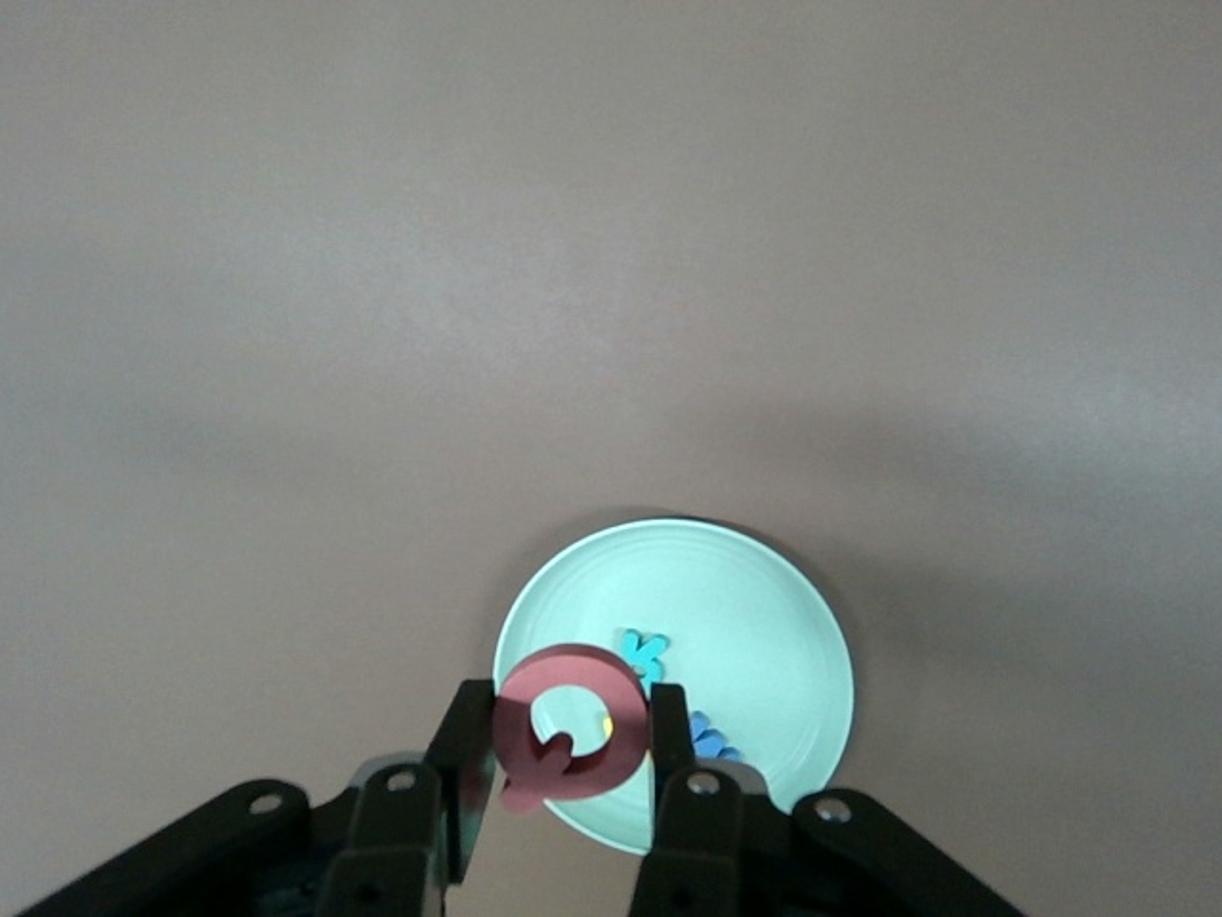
Check whether the width of the red round letter is under 1.5 cm. Return a boolean.
Answer:
False
Say which is nearer to the lens: the red round letter or the mint plate.
Answer:
The red round letter
Tell me the distance between the mint plate seen at column 783, row 633 and the red round letter seen at column 569, row 663.
Answer:
Roughly 29.1 cm
